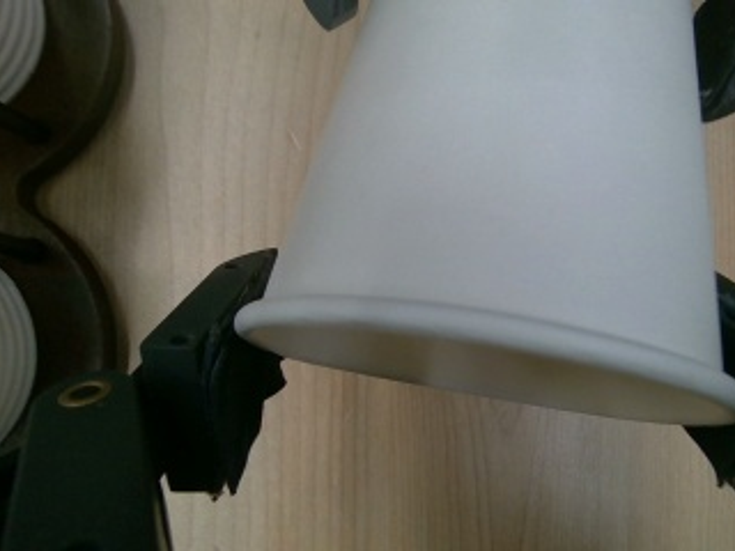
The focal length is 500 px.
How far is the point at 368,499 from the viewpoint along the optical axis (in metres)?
0.172

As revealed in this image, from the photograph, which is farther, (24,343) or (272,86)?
(272,86)

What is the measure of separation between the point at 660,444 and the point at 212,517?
0.162 m

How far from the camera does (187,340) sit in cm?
7.1

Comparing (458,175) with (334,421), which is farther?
(334,421)

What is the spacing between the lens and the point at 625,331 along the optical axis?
0.049 m

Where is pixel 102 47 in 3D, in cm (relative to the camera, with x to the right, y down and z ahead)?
(-8.6, -7.5, 16.9)

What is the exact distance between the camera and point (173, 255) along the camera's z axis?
0.175 metres

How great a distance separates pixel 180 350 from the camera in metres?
0.068

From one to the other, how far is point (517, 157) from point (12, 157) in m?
0.170

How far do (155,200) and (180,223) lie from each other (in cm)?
1.2

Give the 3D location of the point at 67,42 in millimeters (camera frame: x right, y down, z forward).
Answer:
(-96, -75, 168)

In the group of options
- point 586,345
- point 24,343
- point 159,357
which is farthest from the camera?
point 24,343

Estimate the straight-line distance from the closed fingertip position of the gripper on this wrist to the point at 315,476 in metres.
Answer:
0.092

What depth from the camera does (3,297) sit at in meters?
0.152

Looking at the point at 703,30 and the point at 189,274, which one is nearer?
the point at 703,30

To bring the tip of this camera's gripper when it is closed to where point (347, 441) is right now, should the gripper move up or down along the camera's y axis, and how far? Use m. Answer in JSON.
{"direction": "down", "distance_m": 0.050}

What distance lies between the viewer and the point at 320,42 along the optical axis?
18.3cm

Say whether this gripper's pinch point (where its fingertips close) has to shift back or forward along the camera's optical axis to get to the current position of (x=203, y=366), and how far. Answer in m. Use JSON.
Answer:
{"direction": "back", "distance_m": 0.043}

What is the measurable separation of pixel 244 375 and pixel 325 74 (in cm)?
13.5

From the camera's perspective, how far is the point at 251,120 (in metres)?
0.180

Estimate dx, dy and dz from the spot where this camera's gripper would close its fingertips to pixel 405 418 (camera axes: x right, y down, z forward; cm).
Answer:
(-0.5, 4.3, 6.2)

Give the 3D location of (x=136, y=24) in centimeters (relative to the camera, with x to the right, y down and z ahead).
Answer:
(-8.0, -8.8, 18.0)

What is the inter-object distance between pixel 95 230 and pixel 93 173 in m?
0.020

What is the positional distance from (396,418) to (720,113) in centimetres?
13.1

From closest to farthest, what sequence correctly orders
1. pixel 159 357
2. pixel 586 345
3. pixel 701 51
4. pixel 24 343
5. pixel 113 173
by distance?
1. pixel 586 345
2. pixel 159 357
3. pixel 701 51
4. pixel 24 343
5. pixel 113 173

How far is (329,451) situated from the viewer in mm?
172
